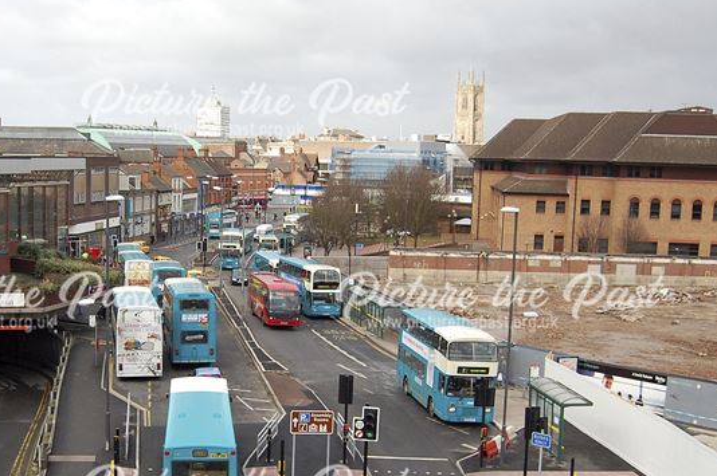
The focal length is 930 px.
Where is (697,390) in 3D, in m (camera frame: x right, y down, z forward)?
(11.34, 5.22, 32.56)

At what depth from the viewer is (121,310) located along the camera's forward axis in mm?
33834

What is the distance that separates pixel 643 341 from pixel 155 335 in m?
31.2

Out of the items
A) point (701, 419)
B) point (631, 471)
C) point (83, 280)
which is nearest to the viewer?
point (631, 471)

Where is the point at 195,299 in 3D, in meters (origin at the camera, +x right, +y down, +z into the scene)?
(-6.51, 2.46, 36.50)

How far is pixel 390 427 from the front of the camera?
3123cm

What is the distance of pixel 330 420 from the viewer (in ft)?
77.6

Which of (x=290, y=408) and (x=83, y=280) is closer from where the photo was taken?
(x=290, y=408)

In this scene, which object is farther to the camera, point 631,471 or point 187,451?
point 631,471

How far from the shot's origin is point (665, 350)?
5152 cm

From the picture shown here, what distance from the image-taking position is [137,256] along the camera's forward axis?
58355mm

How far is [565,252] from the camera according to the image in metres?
81.9

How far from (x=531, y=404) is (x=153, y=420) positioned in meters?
12.2

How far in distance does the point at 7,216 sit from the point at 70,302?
10.4 metres

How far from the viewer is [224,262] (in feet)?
252

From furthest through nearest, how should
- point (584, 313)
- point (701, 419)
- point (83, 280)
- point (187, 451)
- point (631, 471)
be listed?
1. point (584, 313)
2. point (83, 280)
3. point (701, 419)
4. point (631, 471)
5. point (187, 451)

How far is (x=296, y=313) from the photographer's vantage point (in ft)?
164

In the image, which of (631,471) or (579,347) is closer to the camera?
(631,471)

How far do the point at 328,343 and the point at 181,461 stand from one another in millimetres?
25757

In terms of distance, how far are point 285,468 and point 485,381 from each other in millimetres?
8329

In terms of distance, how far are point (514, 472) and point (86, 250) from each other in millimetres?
53110

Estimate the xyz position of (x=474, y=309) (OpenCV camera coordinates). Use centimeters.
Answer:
(751, 473, 6190)

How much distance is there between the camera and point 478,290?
70951mm
